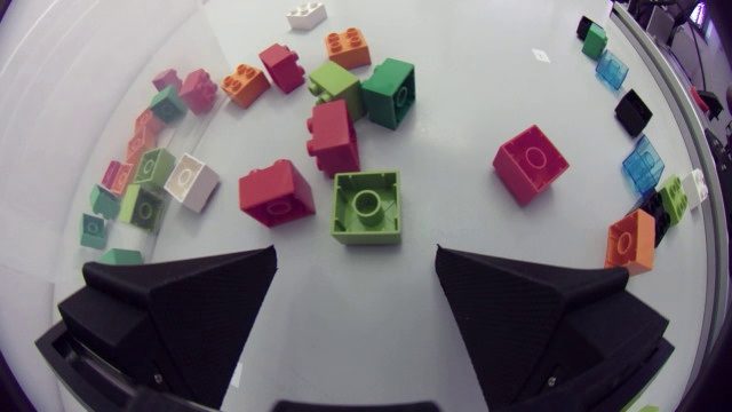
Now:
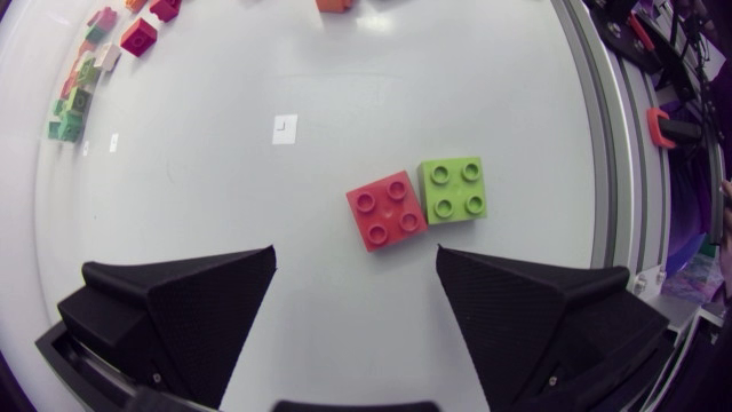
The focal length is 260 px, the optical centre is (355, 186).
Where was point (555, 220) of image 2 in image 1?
out of view
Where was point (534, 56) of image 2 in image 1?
out of view
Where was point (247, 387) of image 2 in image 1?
out of view
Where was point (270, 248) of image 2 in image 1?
on the gripper
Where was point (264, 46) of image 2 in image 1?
hidden
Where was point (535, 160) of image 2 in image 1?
out of view
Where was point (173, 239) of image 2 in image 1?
out of view
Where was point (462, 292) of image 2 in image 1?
on the gripper
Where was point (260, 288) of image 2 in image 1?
on the gripper
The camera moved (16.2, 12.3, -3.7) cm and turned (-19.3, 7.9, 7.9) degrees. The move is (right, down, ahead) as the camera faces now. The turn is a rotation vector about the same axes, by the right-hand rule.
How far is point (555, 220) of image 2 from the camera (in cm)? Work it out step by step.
Match in image 1: out of view, so can't triangulate
Estimated depth ≈ 13.0 cm
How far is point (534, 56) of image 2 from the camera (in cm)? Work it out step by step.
Match in image 1: out of view, so can't triangulate
Estimated depth ≈ 14.0 cm
